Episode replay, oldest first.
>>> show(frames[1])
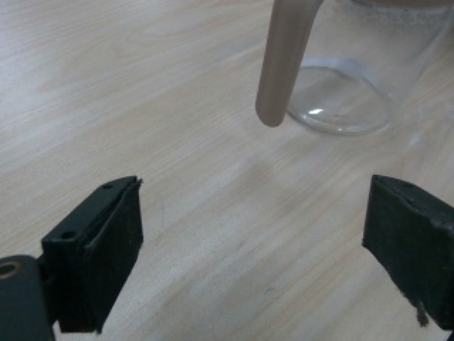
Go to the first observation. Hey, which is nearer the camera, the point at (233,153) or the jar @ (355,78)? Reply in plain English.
Of the point at (233,153) and the jar @ (355,78), nearest the camera position is the point at (233,153).
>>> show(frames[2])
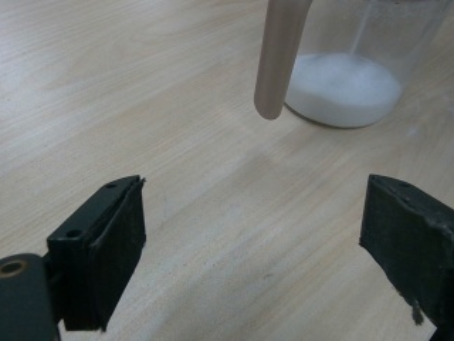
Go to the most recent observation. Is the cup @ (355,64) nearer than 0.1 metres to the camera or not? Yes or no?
no
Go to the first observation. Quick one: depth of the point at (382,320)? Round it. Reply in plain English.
The point at (382,320) is at a depth of 0.12 metres.
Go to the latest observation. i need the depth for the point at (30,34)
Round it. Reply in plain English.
The point at (30,34) is at a depth of 0.24 metres.
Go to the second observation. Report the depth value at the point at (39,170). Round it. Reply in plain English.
The camera is separated from the point at (39,170) by 0.17 metres.
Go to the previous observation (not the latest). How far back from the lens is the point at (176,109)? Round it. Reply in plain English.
The depth of the point at (176,109) is 0.19 metres.
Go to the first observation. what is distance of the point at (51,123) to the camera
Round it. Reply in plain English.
The point at (51,123) lies at roughly 0.18 metres from the camera.
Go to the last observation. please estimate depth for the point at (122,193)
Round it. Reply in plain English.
The point at (122,193) appears at a camera distance of 0.09 metres.
